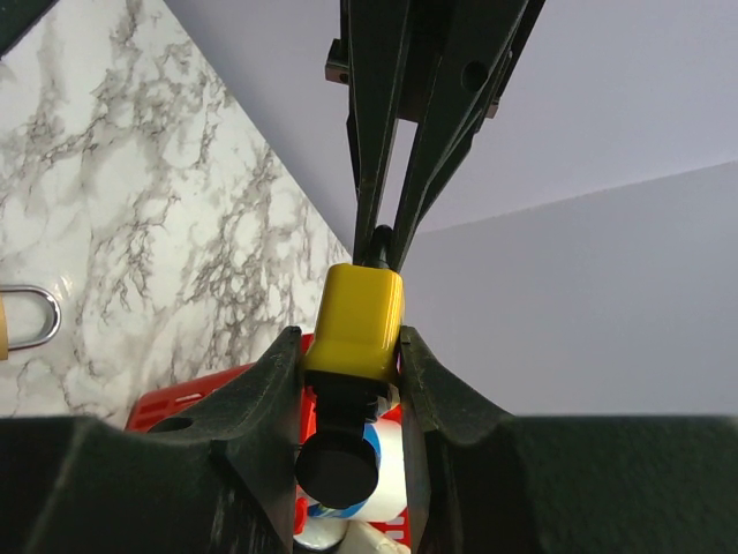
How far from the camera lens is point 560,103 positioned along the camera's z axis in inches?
29.98

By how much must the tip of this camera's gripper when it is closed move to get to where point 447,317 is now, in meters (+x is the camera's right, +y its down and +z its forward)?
(0.158, 0.057, 0.759)

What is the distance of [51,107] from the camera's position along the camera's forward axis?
44.6 centimetres

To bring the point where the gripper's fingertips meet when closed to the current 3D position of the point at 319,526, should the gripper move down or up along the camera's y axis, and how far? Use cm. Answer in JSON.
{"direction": "down", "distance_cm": 23.9}

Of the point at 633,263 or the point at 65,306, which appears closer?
the point at 65,306

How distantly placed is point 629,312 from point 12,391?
0.845 metres

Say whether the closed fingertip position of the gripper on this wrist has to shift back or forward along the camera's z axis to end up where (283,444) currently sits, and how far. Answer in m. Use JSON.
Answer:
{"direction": "back", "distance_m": 0.043}

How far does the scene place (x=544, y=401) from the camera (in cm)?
75.0

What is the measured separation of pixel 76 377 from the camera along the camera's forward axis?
42.4 centimetres

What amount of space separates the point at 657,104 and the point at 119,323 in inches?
34.14

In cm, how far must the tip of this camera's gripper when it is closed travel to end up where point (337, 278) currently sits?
2.7

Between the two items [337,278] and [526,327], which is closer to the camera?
[337,278]

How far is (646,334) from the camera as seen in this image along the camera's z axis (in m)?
0.743

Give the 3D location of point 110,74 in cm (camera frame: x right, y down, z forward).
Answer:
(-30.3, -23.7, 51.8)

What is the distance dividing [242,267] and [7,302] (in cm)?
33.0

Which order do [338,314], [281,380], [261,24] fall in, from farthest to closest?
1. [261,24]
2. [338,314]
3. [281,380]

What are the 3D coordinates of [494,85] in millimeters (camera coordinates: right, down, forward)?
(48, -75, 176)

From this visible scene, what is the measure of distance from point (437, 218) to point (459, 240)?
6.9 centimetres

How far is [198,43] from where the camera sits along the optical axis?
704 millimetres

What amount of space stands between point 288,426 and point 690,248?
2.942ft

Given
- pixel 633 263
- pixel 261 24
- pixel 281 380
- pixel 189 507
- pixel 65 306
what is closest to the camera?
pixel 189 507

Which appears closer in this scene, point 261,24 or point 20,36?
point 20,36

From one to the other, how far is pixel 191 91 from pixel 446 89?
0.608m

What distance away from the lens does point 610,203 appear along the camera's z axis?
2.950 feet

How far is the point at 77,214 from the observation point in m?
0.453

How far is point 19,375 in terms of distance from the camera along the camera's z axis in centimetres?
37.9

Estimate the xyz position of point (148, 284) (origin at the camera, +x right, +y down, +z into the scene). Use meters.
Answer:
(-0.259, 0.006, 0.520)
